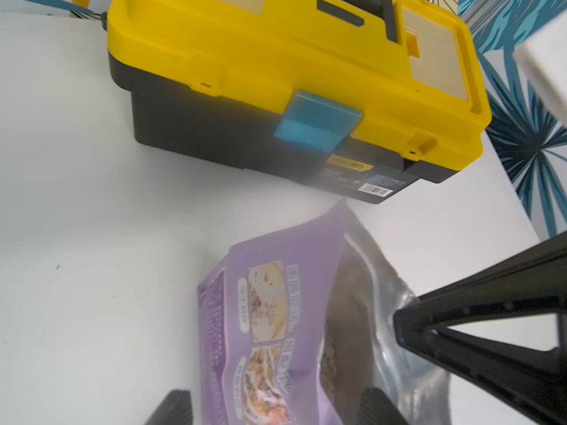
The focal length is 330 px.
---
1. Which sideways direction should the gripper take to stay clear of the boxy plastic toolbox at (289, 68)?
left
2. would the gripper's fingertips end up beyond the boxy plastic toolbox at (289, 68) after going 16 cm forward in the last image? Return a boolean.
false
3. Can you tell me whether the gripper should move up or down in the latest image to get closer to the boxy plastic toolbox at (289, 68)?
up
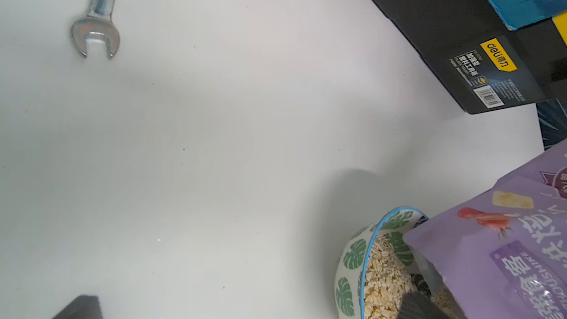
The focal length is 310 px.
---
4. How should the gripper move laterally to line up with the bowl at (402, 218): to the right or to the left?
right
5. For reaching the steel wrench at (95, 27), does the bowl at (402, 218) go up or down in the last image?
up
